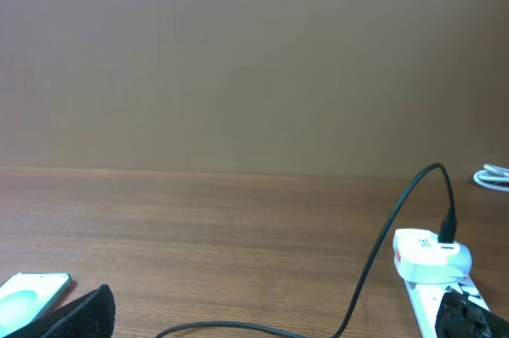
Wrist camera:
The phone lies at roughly 34 cm from the camera.
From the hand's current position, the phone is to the left.
